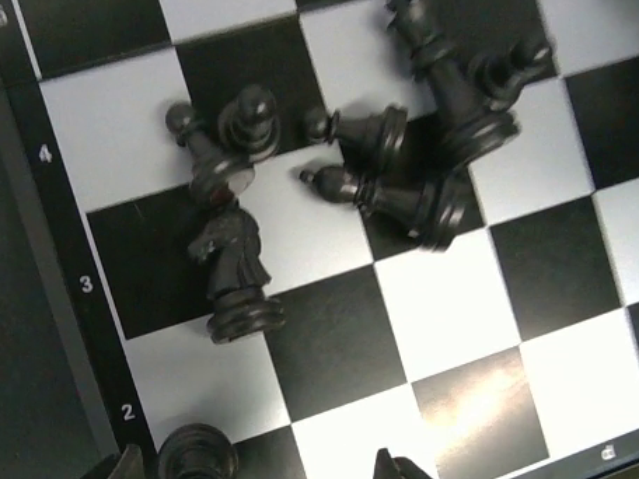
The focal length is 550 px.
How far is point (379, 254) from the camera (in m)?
0.137
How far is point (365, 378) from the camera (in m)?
0.137
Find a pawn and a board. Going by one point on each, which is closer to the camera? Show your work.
Pawn: pixel (222, 172), depth ≈ 11.9 cm
Board: pixel (524, 360), depth ≈ 14.2 cm
Comparison: 11.9 < 14.2
Closer to the camera: pawn
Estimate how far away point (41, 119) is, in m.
0.127
